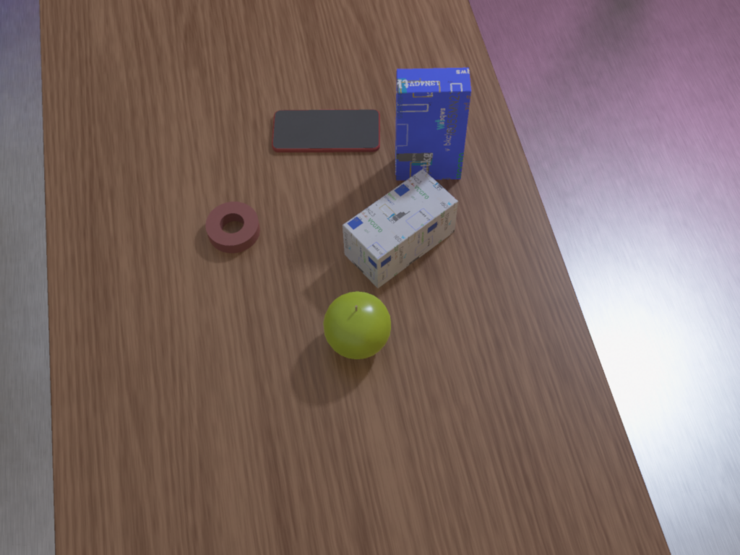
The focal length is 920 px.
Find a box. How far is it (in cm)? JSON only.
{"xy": [399, 227], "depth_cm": 114.2}
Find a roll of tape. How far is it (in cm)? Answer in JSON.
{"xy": [238, 238], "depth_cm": 119.9}
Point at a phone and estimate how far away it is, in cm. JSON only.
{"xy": [326, 131], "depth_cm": 130.2}
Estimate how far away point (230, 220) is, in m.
1.232
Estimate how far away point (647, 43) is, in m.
2.404
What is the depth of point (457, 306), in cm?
116.5
